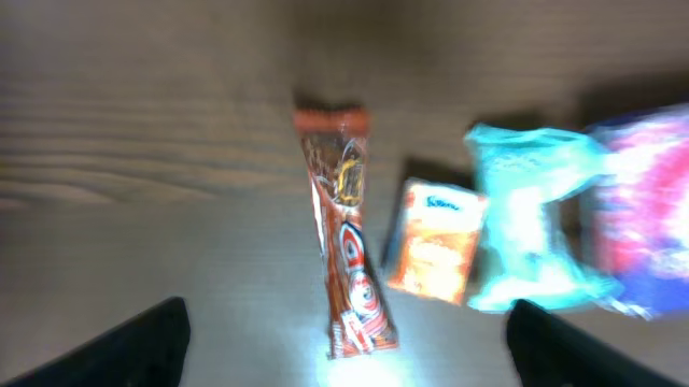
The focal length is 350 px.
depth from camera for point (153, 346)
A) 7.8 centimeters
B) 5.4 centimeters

A)

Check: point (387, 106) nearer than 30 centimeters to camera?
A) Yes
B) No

A)

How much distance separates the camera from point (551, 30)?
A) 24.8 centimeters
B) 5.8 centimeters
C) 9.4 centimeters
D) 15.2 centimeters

A)

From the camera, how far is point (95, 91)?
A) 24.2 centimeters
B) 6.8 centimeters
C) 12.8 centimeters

A)

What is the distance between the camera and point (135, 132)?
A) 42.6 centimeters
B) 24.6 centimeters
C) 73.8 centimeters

B)

